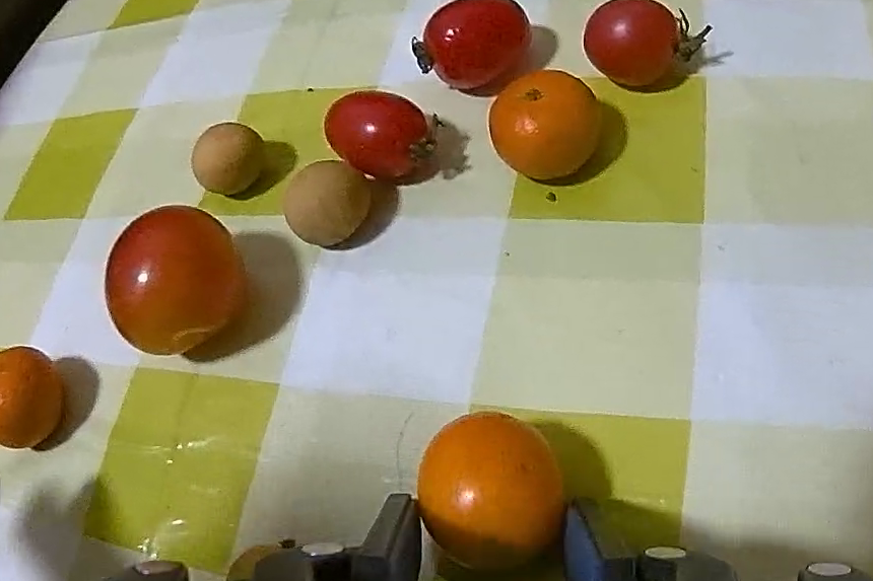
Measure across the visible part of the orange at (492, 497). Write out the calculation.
Actual size ≈ 3.1 cm
Edges: (465, 414), (516, 567)
Size in the image = √((516 - 465)² + (567 - 414)²) = 161 px
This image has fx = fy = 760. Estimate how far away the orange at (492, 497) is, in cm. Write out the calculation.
Depth = focal length · actual size / size in the image = 760 · 3.1 / 161 = 14.6 cm
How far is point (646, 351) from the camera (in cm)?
18.8
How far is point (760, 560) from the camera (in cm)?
15.8
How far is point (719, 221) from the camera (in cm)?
19.9
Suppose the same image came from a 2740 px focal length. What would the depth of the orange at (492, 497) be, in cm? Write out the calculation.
Depth = focal length · actual size / size in the image = 2740 · 3.1 / 161 = 52.8 cm
